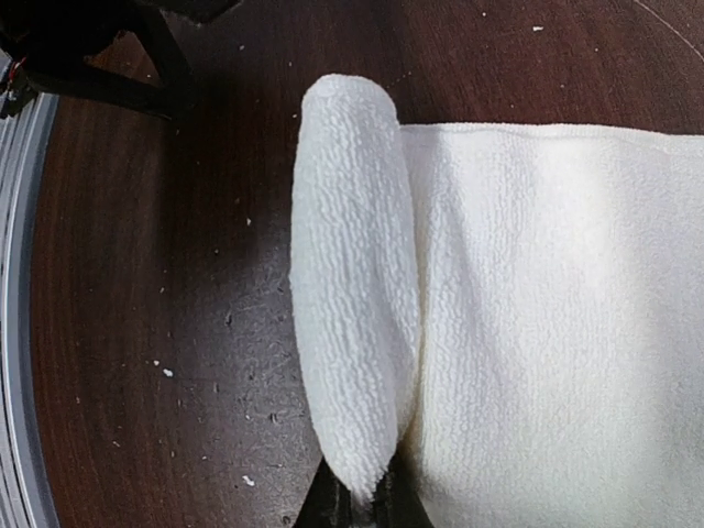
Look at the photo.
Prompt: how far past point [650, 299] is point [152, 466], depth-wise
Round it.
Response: Around 0.04m deeper.

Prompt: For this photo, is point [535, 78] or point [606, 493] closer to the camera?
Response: point [606, 493]

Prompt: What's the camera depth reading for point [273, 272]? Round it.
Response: Depth: 0.12m.

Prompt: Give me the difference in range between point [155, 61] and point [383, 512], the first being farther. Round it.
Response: Roughly 0.06m.

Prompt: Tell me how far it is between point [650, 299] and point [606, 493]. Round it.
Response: 0.06m or so.

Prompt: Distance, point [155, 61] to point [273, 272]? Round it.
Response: ~0.10m

